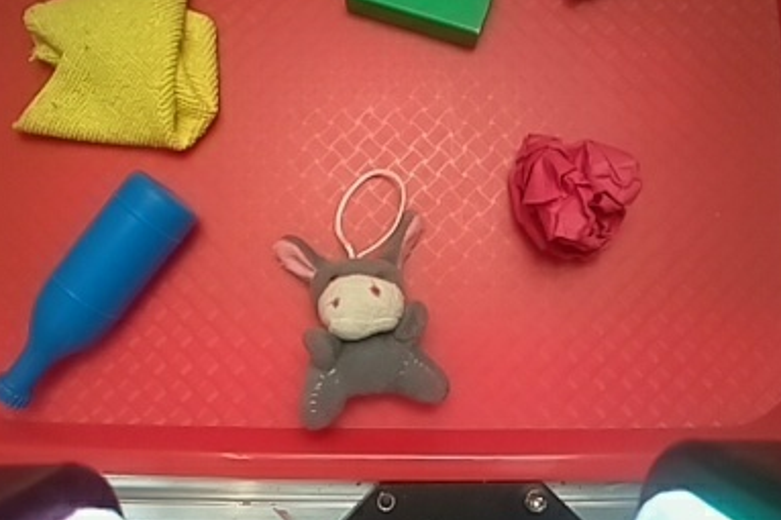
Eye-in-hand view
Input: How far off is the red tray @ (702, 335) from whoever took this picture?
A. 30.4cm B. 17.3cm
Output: A
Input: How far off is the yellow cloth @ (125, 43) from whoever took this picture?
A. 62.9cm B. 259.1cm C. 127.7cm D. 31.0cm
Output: D
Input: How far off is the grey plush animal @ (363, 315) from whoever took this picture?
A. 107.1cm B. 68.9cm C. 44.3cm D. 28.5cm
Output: D
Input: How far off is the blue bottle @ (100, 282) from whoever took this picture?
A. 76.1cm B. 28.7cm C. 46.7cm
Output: B
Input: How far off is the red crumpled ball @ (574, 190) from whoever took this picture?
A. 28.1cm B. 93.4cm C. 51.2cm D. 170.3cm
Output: A
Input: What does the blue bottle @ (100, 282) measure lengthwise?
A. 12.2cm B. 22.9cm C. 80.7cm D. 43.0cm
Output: A
